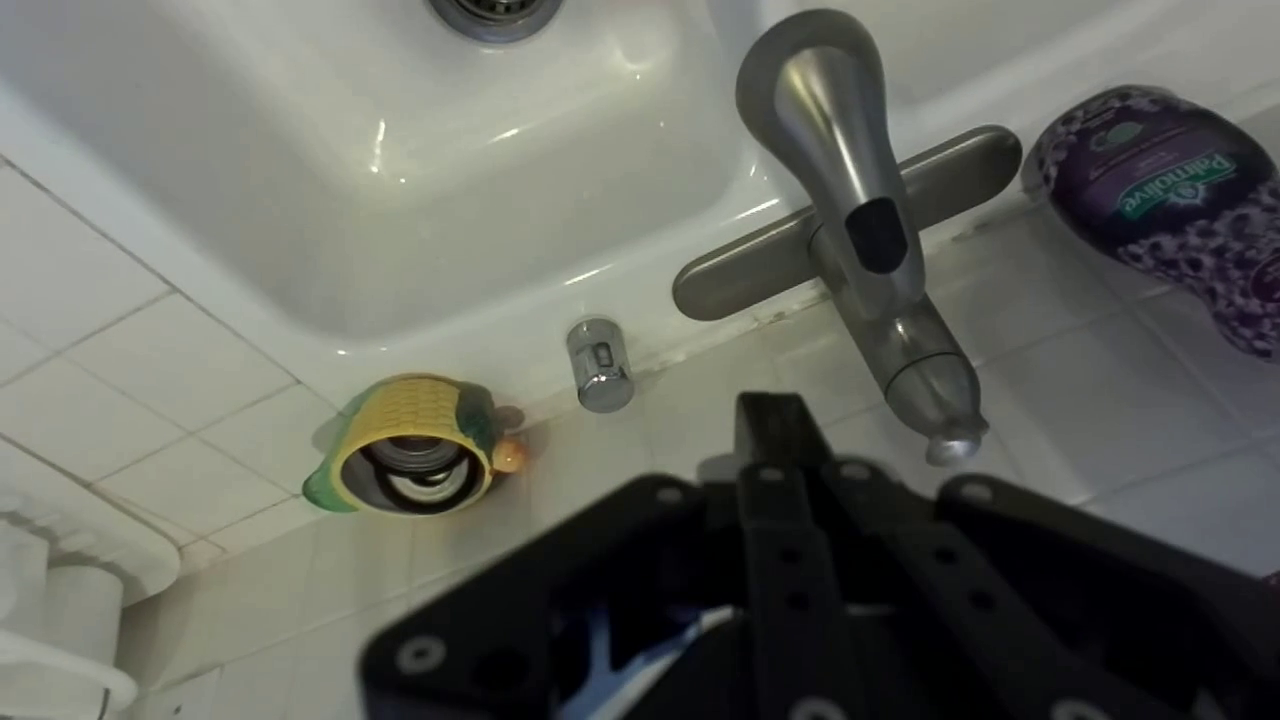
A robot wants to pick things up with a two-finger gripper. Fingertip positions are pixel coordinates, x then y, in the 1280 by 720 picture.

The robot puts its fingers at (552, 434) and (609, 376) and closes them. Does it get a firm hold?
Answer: No

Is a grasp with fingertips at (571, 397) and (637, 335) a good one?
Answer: Yes

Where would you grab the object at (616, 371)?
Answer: [[559, 372], [642, 361]]

